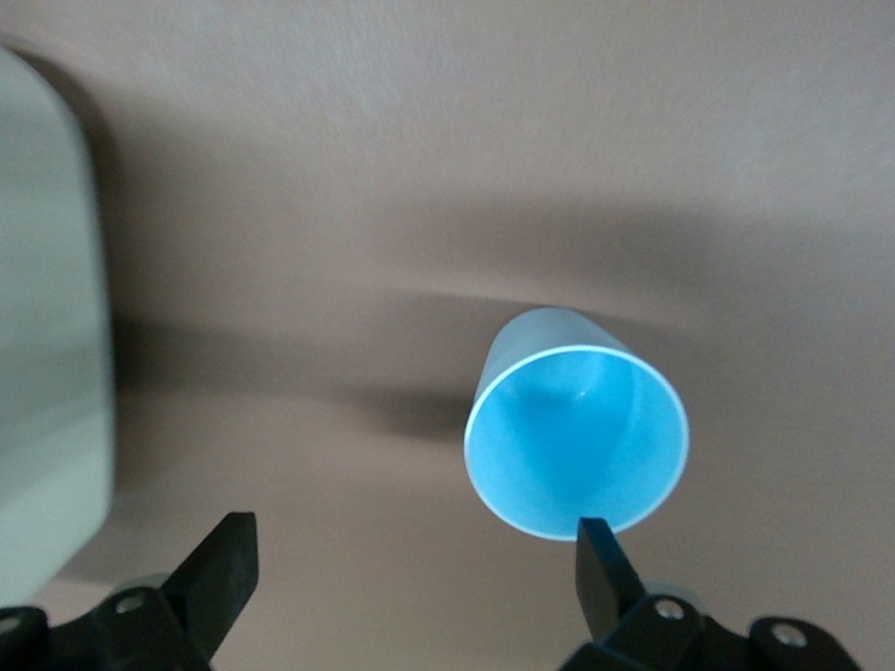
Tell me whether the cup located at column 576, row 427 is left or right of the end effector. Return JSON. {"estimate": "right"}
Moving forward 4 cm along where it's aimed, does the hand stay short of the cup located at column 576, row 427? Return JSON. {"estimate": true}
